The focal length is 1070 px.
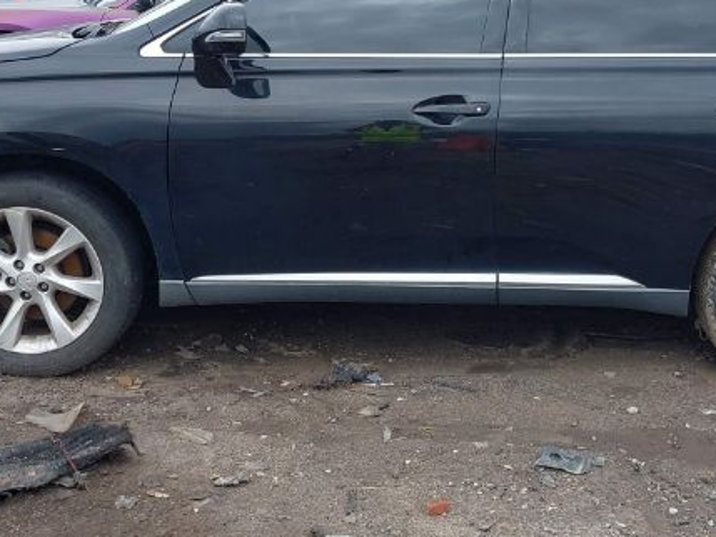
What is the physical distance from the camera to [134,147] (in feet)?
13.7

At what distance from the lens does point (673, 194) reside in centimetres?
400

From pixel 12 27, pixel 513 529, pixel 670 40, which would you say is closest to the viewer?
pixel 513 529

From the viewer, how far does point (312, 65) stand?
13.5 ft

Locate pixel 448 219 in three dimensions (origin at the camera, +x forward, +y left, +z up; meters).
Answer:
(4.11, -0.35, 0.19)

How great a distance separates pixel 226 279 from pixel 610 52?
174 cm

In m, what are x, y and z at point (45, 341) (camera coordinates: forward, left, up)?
(4.42, 1.22, -0.28)

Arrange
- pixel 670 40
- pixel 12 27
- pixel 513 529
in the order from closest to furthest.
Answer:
pixel 513 529 < pixel 670 40 < pixel 12 27

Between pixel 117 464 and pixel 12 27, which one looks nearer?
pixel 117 464

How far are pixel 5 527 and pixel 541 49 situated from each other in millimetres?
2473

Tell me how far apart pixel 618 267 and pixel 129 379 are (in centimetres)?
199

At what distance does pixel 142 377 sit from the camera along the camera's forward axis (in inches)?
175

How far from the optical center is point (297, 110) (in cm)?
407

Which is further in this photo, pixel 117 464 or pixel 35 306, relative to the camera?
pixel 35 306

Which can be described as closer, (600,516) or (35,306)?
(600,516)

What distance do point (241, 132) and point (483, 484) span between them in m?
1.59

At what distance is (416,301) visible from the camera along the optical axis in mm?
4248

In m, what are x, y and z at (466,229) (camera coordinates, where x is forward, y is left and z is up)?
(4.11, -0.42, 0.15)

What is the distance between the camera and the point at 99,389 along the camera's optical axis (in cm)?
434

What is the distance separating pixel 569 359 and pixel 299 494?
4.94 feet

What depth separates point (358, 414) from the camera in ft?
13.4

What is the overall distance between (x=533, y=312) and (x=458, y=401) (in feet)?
3.38

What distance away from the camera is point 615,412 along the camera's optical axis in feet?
13.2
